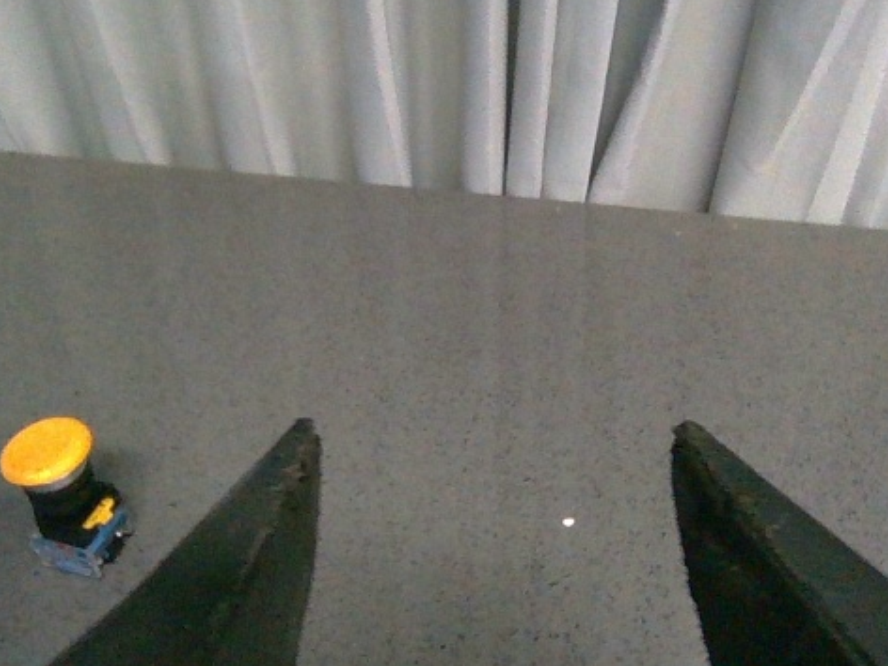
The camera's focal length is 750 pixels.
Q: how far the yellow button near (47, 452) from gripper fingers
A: 28.2 centimetres
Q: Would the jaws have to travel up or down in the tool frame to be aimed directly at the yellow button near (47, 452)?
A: down
